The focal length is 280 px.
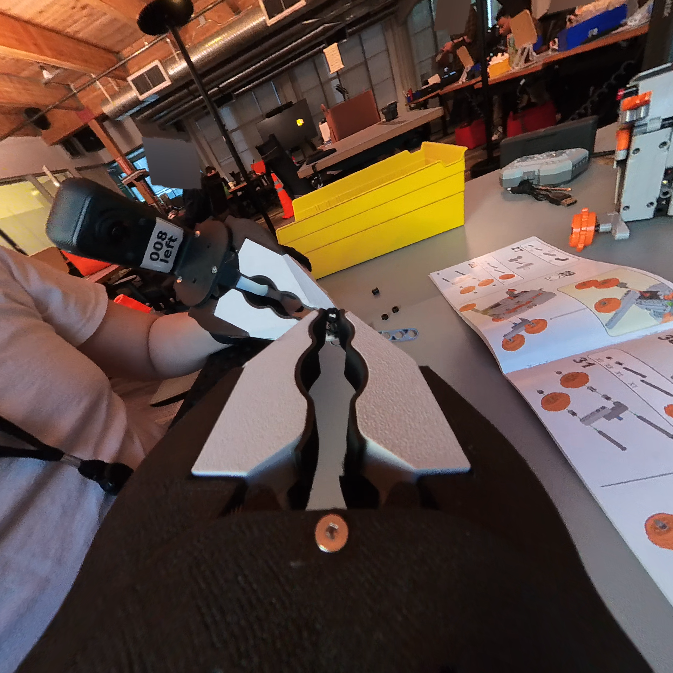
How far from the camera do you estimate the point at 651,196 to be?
0.854ft

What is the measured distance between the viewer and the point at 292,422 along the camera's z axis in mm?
76

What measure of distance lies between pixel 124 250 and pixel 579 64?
2.986 meters

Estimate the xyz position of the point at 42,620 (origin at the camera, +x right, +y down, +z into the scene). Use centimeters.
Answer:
(-21.3, 20.6, 20.5)

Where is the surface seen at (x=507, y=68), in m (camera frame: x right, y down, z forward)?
(1.693, -2.657, 2.803)

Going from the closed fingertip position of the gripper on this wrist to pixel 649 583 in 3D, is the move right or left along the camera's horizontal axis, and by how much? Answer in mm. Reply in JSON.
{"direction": "right", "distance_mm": 127}

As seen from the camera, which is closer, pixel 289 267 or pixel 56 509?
pixel 289 267

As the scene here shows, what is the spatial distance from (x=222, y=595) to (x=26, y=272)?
0.426m

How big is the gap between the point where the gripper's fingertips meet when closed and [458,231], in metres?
0.358

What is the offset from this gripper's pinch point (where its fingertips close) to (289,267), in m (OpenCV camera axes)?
(-0.030, -0.033, 0.037)

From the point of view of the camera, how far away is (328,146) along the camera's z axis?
247.1cm

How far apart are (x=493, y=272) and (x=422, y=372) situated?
0.271 metres

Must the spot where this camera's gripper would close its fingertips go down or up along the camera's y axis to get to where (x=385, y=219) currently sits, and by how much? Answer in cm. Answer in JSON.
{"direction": "up", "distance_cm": 16.1}

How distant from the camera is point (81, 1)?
375.6 cm

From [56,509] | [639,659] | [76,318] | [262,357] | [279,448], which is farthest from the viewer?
[76,318]

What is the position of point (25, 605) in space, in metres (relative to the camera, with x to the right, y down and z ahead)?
(-0.223, 0.193, 0.203)

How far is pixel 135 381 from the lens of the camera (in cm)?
40.5

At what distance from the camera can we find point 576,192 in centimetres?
37.8

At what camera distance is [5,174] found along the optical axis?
4.486 meters

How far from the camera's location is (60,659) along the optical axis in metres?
0.040

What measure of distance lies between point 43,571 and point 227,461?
0.948ft

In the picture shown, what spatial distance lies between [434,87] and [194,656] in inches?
258.13

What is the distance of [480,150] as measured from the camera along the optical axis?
11.764 feet

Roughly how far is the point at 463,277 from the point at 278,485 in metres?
0.317

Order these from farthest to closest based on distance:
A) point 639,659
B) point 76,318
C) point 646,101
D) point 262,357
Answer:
1. point 76,318
2. point 646,101
3. point 262,357
4. point 639,659

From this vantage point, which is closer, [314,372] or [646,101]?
[314,372]
